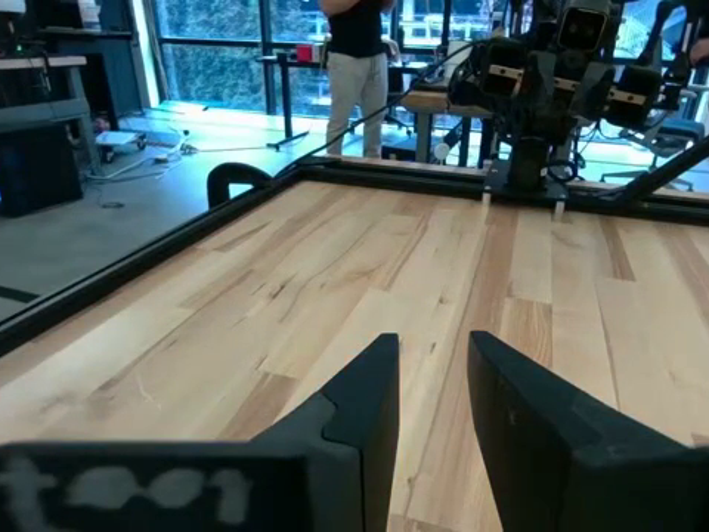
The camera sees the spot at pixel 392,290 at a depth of 0.469 m.
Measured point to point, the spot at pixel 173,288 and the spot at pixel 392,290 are 0.211 m apart.
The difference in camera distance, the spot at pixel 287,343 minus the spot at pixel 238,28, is -4.089 m.
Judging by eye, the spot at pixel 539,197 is 0.679 m from the camera.
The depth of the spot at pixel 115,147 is 4.301 m.
